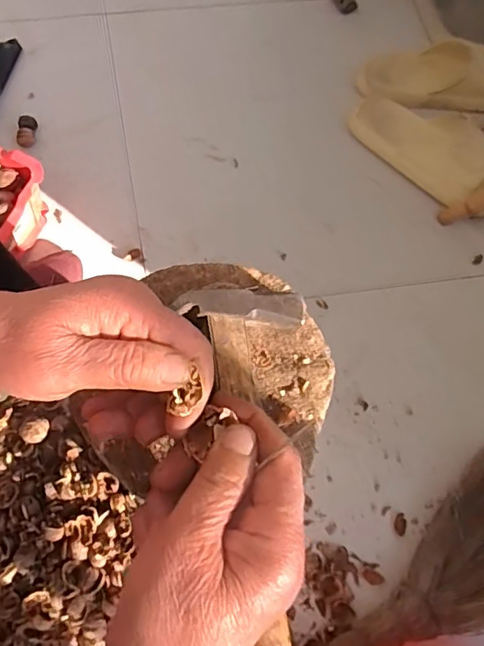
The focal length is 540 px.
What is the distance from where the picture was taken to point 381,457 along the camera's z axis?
0.789m

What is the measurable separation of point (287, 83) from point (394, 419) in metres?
0.598

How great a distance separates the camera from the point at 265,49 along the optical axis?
97.1 cm

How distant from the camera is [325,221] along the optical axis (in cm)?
89.7

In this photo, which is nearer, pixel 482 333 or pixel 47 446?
pixel 47 446

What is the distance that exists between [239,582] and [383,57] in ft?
3.261

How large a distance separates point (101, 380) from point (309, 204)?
0.732m

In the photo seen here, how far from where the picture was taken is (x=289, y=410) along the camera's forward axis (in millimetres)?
328

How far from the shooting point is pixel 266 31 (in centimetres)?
98.5

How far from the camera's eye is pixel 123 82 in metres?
0.899

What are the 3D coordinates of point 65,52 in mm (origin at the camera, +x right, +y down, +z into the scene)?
(-320, -488, 899)

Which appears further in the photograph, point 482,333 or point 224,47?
point 224,47

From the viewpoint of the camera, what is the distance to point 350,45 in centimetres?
102.0

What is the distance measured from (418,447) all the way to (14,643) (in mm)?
576

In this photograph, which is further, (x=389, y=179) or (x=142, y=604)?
(x=389, y=179)

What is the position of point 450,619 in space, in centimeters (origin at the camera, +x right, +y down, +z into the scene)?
(24.0, 35.2, 71.3)

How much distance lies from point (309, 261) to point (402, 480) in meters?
0.338

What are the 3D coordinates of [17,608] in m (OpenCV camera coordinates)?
(-0.261, 0.328, 0.604)

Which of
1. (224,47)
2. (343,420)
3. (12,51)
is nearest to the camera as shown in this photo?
(343,420)

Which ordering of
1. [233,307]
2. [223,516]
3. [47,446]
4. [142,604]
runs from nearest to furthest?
[142,604] → [223,516] → [233,307] → [47,446]

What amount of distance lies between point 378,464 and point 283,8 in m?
0.830

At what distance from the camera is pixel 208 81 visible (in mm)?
930

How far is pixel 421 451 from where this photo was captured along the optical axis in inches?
31.87
